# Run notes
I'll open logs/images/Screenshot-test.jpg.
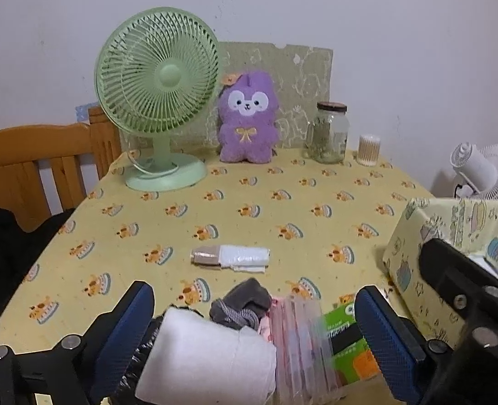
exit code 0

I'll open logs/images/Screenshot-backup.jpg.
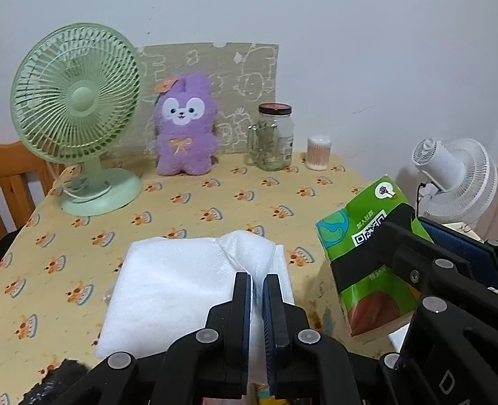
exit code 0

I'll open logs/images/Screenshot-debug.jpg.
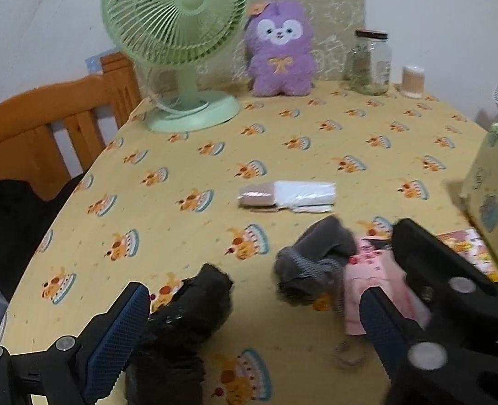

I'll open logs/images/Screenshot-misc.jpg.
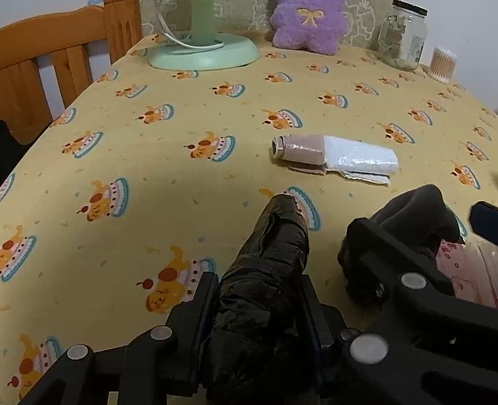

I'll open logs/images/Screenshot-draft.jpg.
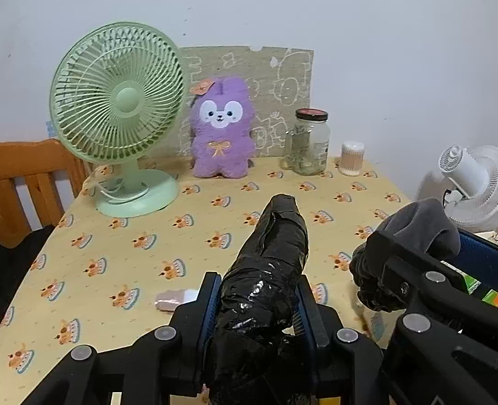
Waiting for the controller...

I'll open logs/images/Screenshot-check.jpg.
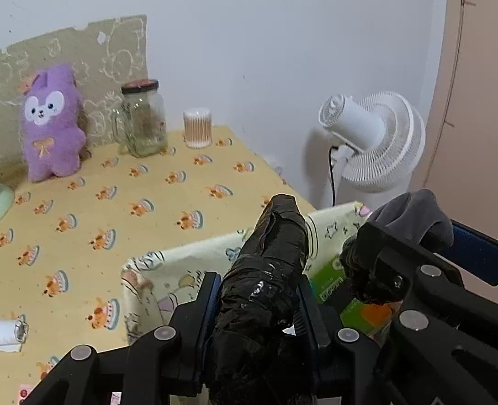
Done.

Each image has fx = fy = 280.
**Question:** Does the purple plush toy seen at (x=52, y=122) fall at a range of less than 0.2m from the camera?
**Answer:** No.

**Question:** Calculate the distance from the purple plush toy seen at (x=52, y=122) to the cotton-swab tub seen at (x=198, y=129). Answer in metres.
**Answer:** 0.287

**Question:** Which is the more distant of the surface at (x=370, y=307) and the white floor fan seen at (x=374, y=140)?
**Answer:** white floor fan seen at (x=374, y=140)

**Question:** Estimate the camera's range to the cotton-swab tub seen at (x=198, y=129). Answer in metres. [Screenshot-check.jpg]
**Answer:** 0.528

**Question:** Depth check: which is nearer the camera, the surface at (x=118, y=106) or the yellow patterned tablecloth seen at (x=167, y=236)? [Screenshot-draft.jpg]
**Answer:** surface at (x=118, y=106)

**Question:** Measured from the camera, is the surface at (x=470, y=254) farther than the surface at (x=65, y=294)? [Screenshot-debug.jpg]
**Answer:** No.

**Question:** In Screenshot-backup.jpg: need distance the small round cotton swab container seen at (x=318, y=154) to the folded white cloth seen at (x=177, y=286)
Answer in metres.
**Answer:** 0.550

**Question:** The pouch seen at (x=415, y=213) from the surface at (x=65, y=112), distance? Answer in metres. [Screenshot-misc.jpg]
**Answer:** 0.330

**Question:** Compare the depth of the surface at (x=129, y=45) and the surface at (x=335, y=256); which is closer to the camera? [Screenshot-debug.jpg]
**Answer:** surface at (x=335, y=256)

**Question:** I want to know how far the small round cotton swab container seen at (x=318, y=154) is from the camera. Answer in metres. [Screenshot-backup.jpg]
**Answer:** 0.619

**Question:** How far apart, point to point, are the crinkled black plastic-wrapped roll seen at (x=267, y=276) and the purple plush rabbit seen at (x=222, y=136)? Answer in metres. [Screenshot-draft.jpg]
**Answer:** 0.507

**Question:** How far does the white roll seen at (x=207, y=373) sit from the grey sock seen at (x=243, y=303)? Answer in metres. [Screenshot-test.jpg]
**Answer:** 0.073

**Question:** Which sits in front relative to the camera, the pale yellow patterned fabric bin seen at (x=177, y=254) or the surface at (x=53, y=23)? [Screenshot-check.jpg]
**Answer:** pale yellow patterned fabric bin seen at (x=177, y=254)

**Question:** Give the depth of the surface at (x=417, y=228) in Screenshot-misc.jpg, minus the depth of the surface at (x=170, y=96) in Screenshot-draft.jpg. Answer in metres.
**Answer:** -0.298

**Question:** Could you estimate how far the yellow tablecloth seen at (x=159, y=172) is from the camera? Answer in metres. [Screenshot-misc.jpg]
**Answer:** 0.186

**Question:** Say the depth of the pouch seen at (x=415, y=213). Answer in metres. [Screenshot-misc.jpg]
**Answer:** 0.105

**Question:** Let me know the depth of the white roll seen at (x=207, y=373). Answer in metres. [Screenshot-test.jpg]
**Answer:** 0.164

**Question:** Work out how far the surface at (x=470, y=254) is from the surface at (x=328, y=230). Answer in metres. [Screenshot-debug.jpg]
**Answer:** 0.122

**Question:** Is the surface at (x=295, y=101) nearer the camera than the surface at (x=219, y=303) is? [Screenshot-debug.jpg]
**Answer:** No.

